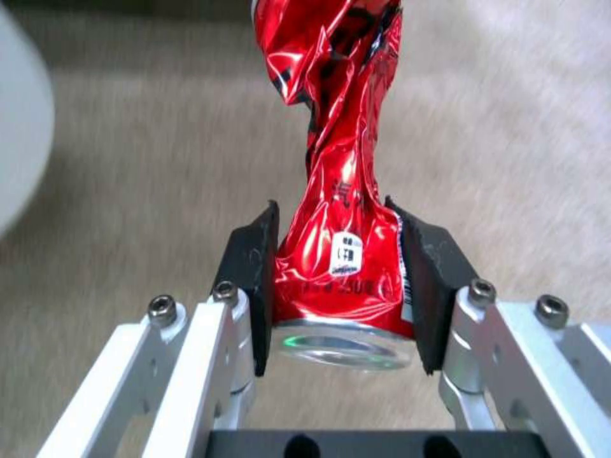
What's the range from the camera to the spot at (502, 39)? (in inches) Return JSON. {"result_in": 31.0}
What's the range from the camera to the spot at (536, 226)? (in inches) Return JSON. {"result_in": 20.7}
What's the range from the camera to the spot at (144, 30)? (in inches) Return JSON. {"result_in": 22.5}
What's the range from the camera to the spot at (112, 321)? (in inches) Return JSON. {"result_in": 14.1}
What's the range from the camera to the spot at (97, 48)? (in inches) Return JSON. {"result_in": 20.8}
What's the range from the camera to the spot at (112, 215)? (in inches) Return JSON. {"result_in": 16.2}
